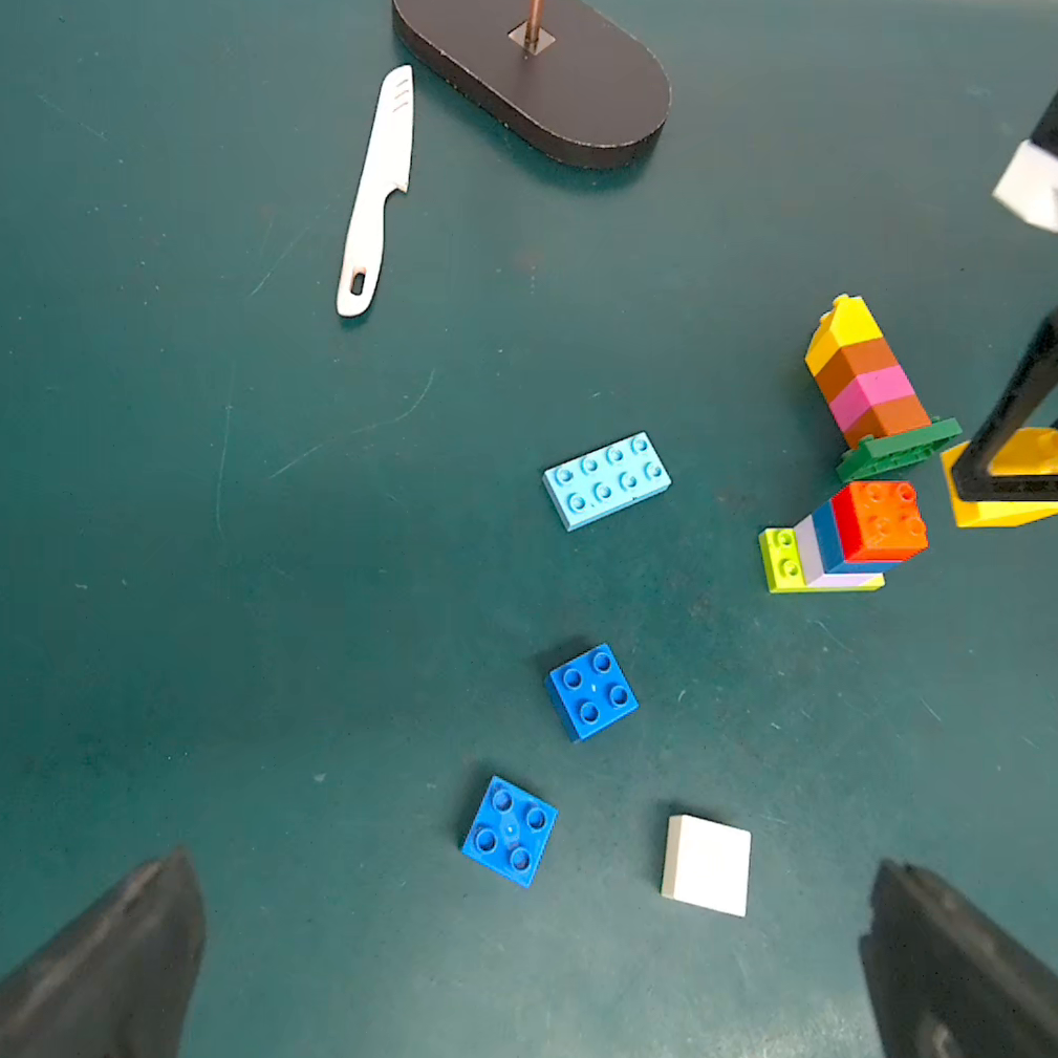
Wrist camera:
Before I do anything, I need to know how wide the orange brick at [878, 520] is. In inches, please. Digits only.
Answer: 1.5
